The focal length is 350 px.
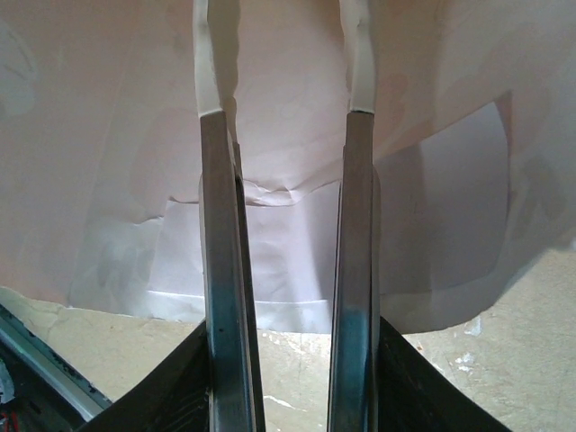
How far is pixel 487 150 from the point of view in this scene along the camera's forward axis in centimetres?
18.2

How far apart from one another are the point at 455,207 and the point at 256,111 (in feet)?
0.420

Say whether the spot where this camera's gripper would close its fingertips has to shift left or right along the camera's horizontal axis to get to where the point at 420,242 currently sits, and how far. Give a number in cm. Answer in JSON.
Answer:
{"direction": "right", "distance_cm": 7.2}

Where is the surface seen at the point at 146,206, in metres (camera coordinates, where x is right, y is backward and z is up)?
(-0.103, -0.256, 0.005)

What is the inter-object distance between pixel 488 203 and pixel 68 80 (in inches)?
11.78

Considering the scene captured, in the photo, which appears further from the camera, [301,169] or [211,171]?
[301,169]

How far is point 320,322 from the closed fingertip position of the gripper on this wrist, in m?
0.127

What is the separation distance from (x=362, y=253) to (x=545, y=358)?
0.536 feet

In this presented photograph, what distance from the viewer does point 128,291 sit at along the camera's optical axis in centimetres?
26.8

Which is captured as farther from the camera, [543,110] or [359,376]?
[543,110]

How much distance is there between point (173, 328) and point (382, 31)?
0.777 feet

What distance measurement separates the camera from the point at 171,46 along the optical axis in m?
0.234

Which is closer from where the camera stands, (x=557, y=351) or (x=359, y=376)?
(x=359, y=376)

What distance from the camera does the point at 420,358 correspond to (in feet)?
0.224

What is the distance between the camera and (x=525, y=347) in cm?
18.3

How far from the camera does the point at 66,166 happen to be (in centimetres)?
27.8

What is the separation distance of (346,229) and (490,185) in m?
0.133

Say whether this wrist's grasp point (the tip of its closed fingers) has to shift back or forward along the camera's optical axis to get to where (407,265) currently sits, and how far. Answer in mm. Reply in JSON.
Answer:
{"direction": "forward", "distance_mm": 103}

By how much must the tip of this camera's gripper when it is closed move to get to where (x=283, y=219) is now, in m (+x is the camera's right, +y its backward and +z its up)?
(-0.004, -0.123, 0.029)

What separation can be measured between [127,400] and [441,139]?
0.186 metres

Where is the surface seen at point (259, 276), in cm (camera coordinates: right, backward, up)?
(-1.8, -22.5, -4.0)

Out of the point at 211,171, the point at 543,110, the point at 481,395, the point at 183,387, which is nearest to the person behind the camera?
the point at 183,387

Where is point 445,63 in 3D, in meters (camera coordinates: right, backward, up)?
(0.084, -0.186, 0.080)

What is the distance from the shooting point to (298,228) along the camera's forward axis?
216 mm

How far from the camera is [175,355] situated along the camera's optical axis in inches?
2.81

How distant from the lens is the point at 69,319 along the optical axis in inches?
11.51

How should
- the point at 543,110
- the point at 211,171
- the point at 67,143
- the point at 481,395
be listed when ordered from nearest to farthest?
the point at 211,171 < the point at 543,110 < the point at 481,395 < the point at 67,143
